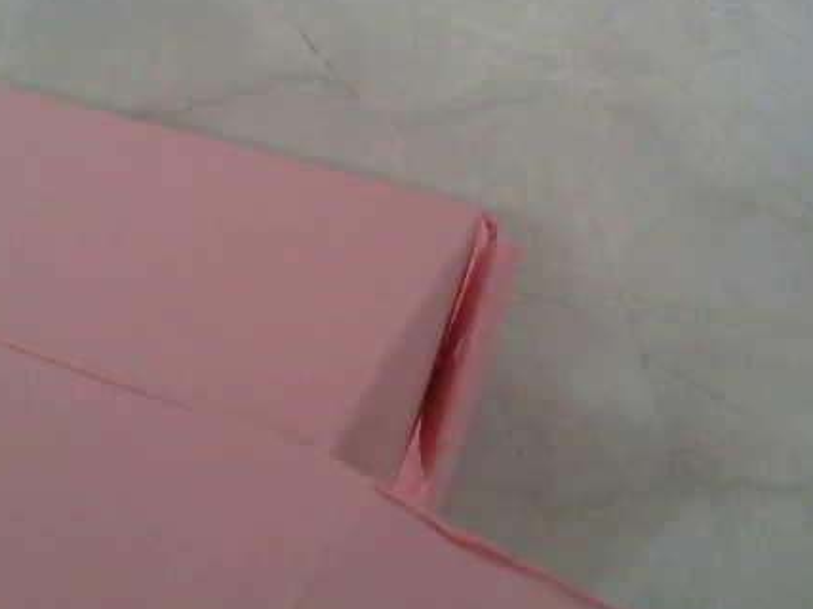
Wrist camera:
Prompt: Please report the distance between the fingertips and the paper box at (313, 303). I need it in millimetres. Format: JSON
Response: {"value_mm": 82}

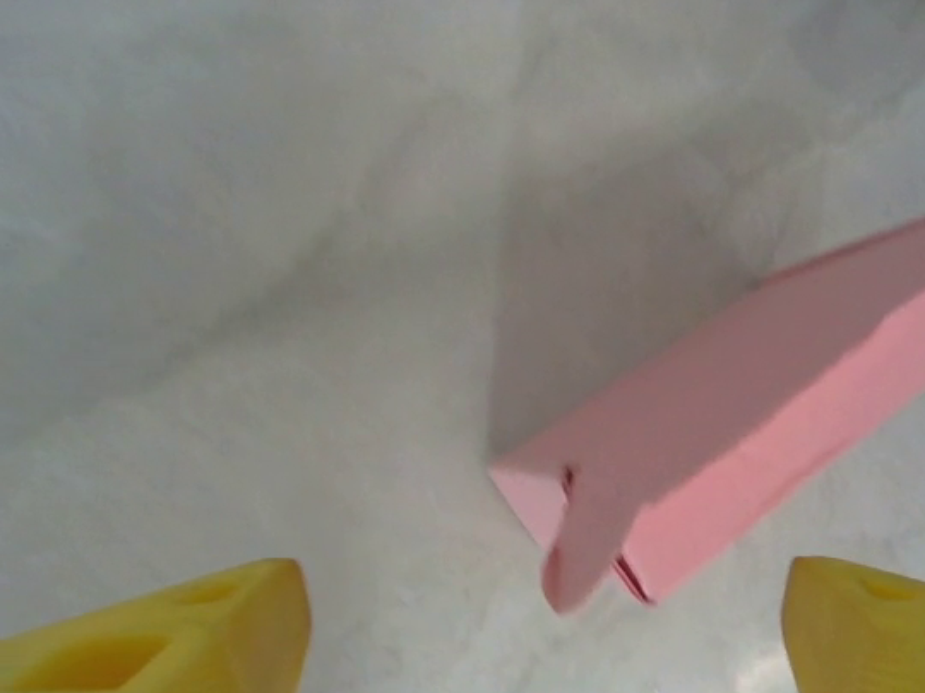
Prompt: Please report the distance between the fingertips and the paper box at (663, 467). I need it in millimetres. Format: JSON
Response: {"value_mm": 76}

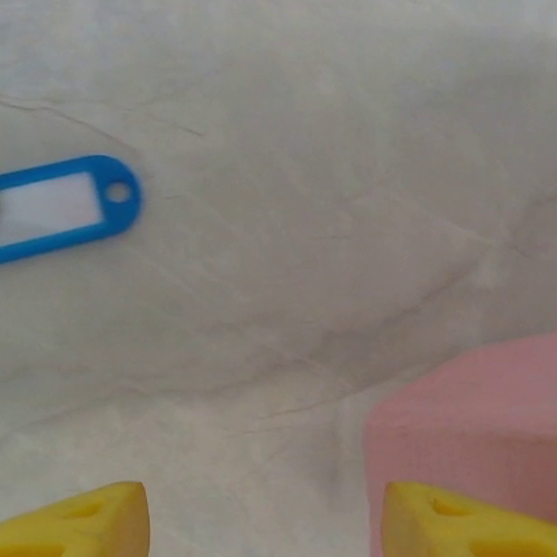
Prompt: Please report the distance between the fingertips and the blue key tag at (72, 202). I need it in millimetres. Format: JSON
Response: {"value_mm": 93}

